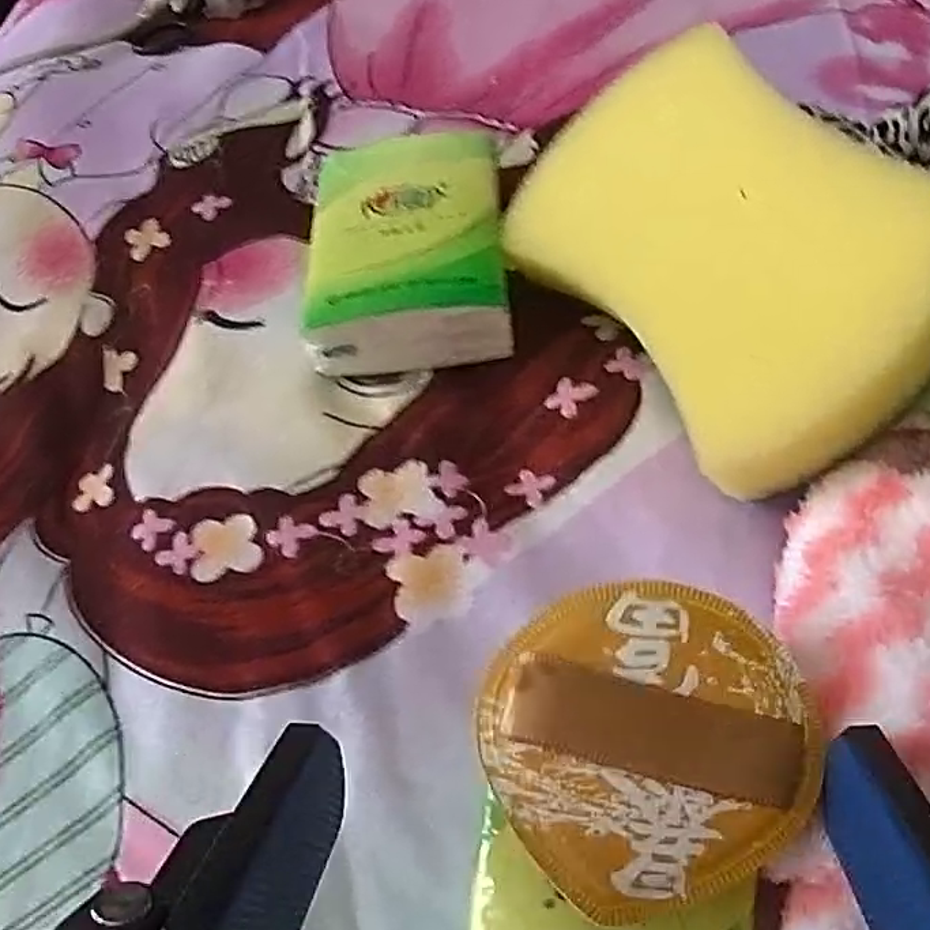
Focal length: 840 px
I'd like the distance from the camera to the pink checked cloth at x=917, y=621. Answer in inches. The camera is 5.1 in from the pink checked cloth at x=917, y=621.
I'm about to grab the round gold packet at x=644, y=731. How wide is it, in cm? Best guess: 4.7 cm.
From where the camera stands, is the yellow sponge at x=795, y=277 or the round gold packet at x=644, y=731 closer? The round gold packet is in front.
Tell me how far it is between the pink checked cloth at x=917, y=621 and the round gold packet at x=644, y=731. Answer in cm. Close to 5.0 cm.
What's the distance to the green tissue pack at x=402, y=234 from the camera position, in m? Its depth is about 0.186 m.
